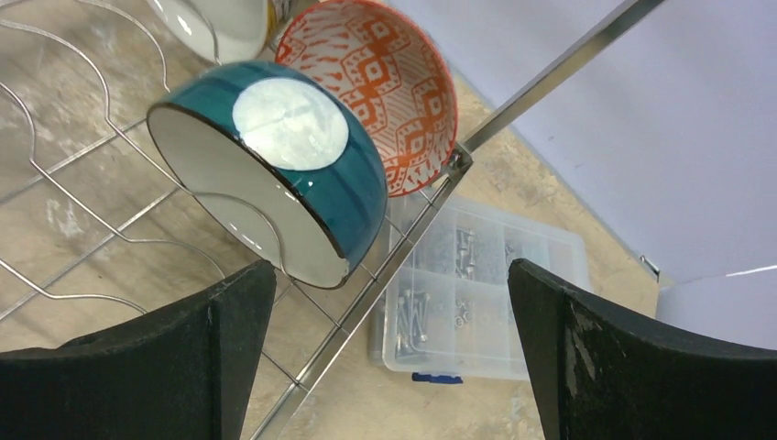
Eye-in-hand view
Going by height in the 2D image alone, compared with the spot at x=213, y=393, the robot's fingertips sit higher.
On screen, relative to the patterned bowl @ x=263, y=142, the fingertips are lower.
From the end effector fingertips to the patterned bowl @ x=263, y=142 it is 0.064 metres.
